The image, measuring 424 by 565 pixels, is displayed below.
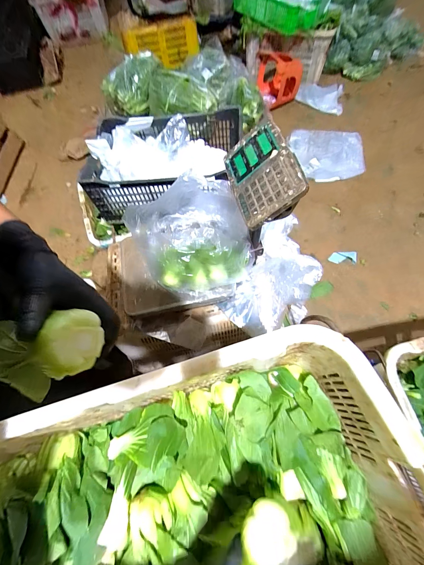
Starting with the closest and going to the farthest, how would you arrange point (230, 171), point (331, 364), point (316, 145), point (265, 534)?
point (265, 534)
point (331, 364)
point (230, 171)
point (316, 145)

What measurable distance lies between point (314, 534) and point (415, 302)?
1.351 metres

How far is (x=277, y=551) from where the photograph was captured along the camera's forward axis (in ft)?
0.938

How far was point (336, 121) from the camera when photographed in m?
2.180

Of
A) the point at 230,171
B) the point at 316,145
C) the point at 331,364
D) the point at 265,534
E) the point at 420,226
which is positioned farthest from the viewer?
the point at 316,145

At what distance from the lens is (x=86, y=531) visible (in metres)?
0.378

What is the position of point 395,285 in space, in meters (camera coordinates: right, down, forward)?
(1.014, 0.017, 1.422)

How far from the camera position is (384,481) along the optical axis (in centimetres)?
36.2

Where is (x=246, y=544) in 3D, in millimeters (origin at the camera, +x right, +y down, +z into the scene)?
(39, 291, 286)

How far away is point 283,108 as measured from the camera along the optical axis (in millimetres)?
2219

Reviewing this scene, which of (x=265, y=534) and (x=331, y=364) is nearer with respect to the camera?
(x=265, y=534)

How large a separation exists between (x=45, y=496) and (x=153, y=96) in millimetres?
2459

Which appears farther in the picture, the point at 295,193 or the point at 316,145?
the point at 316,145

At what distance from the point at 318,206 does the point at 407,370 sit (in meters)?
1.097

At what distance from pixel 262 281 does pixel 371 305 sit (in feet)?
2.795

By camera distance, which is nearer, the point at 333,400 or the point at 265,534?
the point at 265,534

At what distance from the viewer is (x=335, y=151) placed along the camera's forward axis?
6.743 ft

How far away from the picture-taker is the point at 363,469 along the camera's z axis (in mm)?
410

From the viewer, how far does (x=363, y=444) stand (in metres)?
0.387

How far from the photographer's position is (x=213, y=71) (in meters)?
2.039

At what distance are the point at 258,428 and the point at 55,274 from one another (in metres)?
0.370

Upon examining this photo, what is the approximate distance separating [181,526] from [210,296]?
0.505 meters

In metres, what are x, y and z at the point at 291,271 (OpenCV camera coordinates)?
(0.238, -0.032, 0.773)
